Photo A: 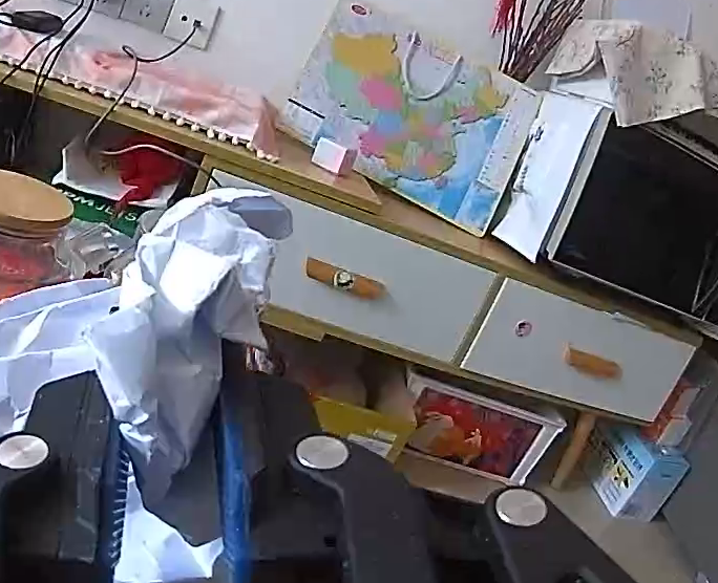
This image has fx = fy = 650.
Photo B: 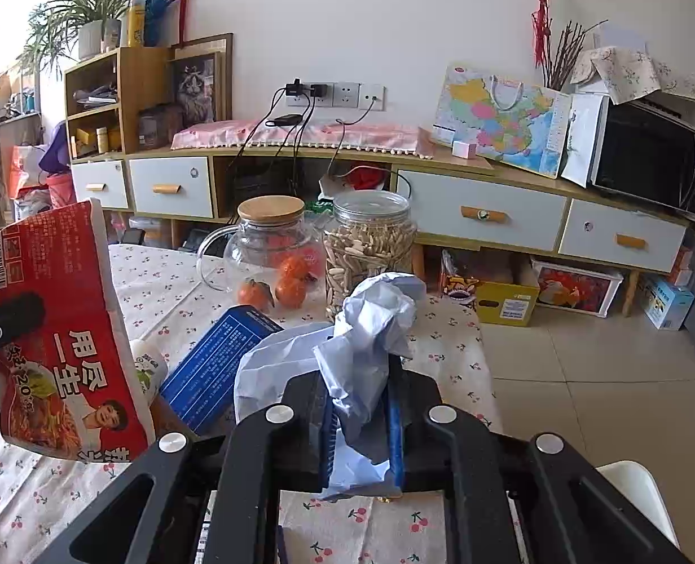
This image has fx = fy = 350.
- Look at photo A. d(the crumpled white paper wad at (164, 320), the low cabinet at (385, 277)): 87.7 cm.
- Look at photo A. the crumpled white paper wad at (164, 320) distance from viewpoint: 9.3 cm.
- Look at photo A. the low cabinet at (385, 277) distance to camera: 96.6 cm.
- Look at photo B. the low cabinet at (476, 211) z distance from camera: 84.4 cm.
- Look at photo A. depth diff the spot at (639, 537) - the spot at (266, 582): 109.8 cm.
